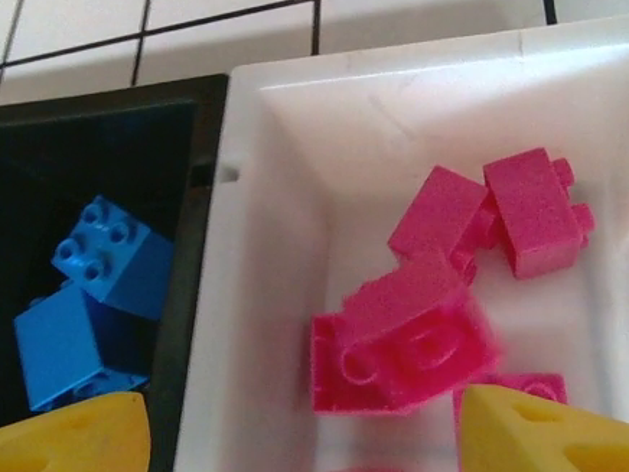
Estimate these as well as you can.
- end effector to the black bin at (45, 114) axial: 122 mm
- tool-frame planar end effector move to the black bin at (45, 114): left: 86 mm; up: 14 mm
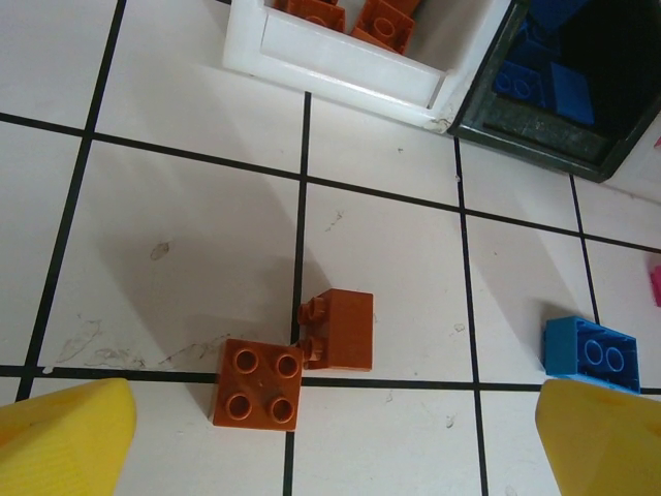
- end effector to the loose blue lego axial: 108 mm
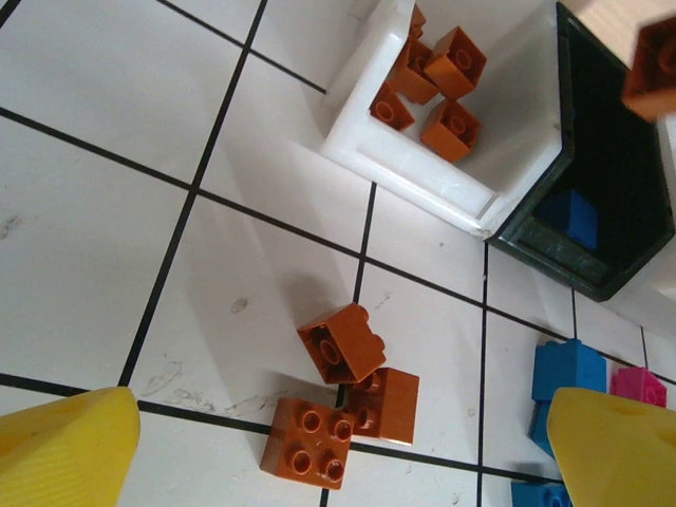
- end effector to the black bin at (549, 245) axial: 180 mm
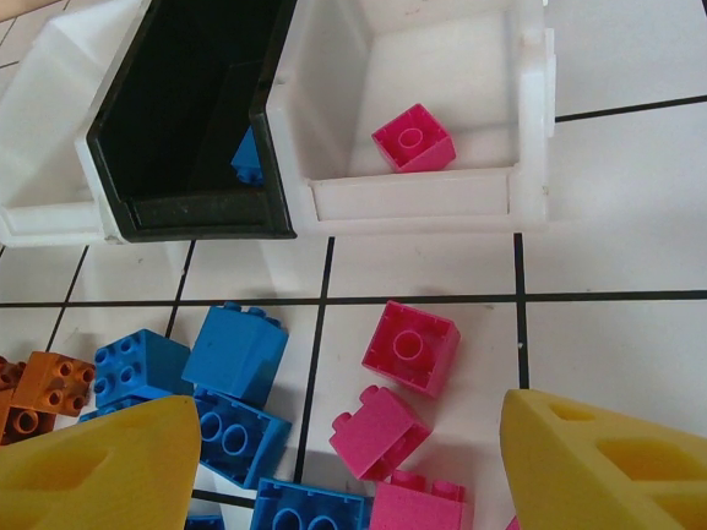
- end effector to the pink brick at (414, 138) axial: 189 mm
